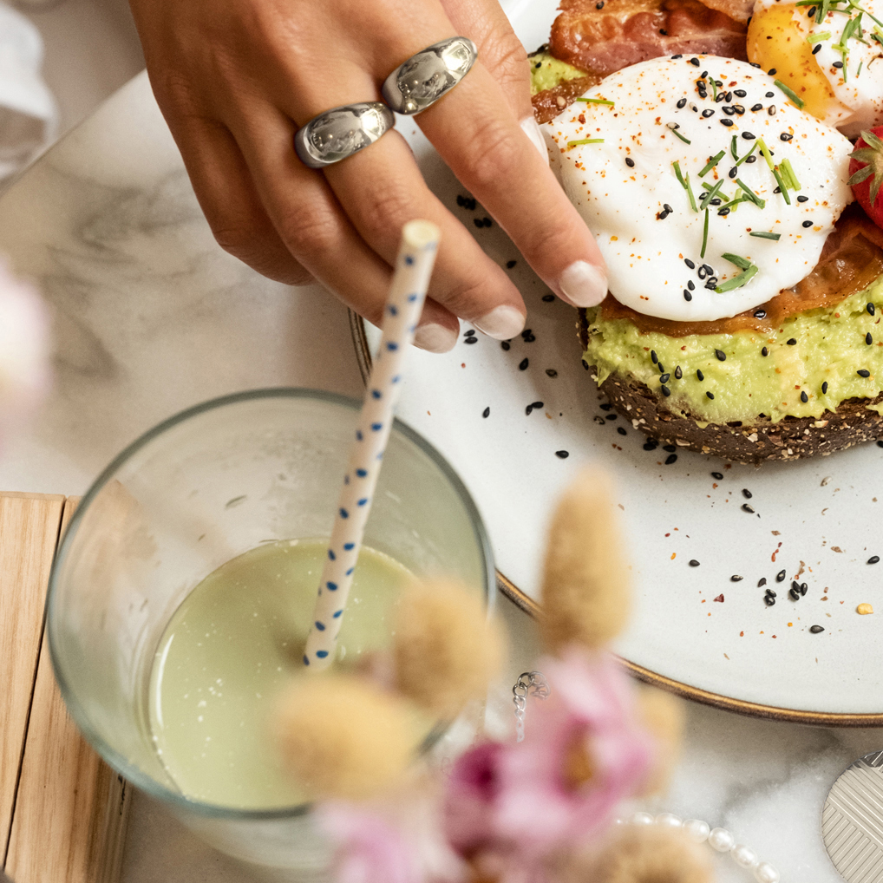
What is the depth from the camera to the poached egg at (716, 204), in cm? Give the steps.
Opposite edges: (547, 144), (852, 144)
Actual size across the line of sight ≈ 7.1 cm
Size in pixels = 852 − 547 = 305 px
Focal length ≈ 2110 px
Distance from the camera = focal length × actual size / size in pixels = 2110 × 7.1 / 305 = 49.1 cm
